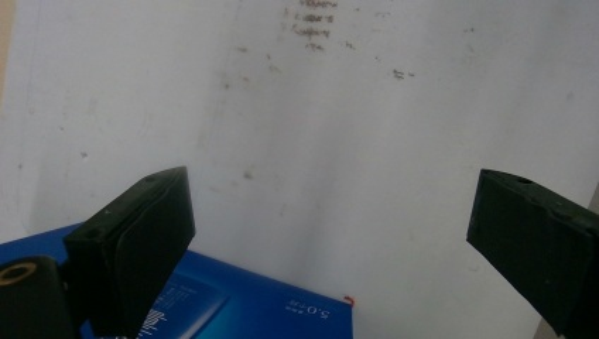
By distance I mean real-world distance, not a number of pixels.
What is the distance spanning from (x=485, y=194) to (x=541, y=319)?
0.23m

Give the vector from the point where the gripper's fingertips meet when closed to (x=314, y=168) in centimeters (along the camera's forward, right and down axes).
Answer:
(13.6, 0.2, -0.8)

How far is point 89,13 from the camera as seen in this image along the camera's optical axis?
26.3 centimetres

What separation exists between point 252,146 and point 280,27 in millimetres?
97

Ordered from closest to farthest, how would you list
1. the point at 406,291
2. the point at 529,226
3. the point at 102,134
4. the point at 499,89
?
the point at 529,226 → the point at 499,89 → the point at 406,291 → the point at 102,134

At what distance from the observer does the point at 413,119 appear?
0.24 metres

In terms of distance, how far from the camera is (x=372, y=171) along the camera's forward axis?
24.4 cm

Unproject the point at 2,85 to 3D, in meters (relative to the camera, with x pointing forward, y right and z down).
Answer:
(0.280, -0.273, -0.078)

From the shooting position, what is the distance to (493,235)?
81 millimetres

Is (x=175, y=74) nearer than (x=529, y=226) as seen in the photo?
No

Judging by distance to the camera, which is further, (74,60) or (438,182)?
(74,60)

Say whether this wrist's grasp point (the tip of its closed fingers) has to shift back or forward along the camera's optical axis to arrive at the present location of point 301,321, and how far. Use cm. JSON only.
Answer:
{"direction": "forward", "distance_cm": 10.2}

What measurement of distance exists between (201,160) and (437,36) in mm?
211

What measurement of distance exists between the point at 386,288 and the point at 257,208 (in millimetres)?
125

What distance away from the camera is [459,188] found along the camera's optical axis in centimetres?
23.7

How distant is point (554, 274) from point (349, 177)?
18.4cm

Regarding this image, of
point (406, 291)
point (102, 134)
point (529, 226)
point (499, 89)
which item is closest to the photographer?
point (529, 226)

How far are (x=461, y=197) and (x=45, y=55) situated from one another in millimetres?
374

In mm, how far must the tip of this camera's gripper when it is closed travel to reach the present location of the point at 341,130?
138

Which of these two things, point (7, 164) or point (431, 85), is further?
point (7, 164)

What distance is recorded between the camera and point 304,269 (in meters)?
0.26

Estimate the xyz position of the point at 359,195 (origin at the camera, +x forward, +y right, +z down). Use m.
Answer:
(0.247, 0.048, 0.021)

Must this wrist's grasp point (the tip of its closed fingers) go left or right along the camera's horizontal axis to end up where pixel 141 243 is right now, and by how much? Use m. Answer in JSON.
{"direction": "left", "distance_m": 0.045}

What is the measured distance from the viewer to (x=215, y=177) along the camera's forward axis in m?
0.26

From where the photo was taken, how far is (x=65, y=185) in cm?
28.2

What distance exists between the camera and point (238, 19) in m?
0.25

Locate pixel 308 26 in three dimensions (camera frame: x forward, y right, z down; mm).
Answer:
(240, 7, -113)
